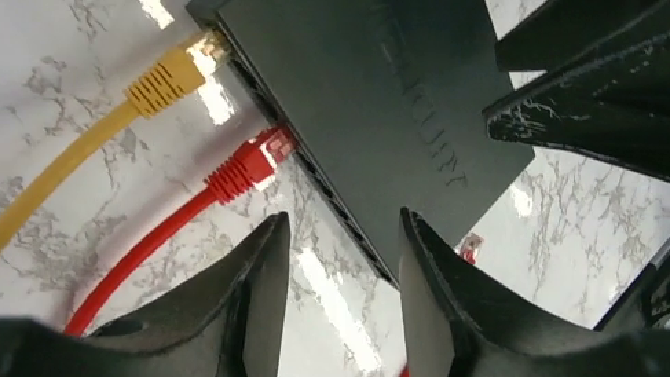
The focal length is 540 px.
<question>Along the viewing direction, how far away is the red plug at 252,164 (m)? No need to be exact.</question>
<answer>0.19 m</answer>
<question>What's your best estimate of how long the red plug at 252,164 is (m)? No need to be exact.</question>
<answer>0.03 m</answer>
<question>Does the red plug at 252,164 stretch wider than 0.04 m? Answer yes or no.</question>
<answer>No</answer>
